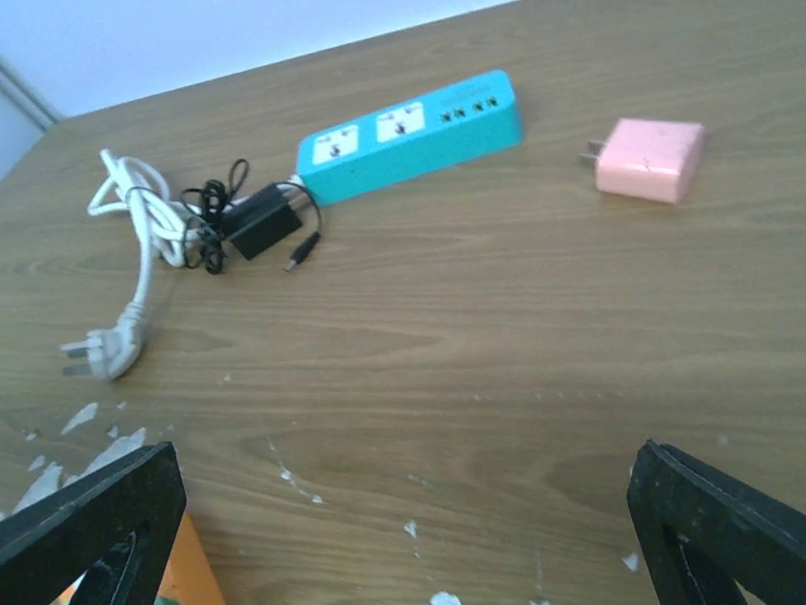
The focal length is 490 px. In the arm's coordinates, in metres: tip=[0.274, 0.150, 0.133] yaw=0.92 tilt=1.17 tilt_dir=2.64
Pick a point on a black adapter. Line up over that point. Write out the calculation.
Black adapter: at (256, 223)
Spot straight below the gripper: (516, 584)
Gap right in the image ≈ -0.143 m
Gap up in the image ≈ 0.226 m
Image right, in the arm's axes = (cos(yaw), sin(yaw)) = (cos(0.92), sin(0.92)) = (0.606, 0.796)
Image up, in the arm's axes = (-sin(yaw), cos(yaw)) = (-0.796, 0.606)
Move = gap right · image right + gap up · image up = -0.143 · (0.606, 0.796) + 0.226 · (-0.796, 0.606) = (-0.267, 0.023) m
Target = tip + move = (0.274, 0.150) + (-0.267, 0.023) = (0.007, 0.173) m
Distance to move = √((-0.267)² + 0.023²) = 0.268 m
Lined up before the move (within 0.02 m)? 0.268 ≥ 0.02, so no
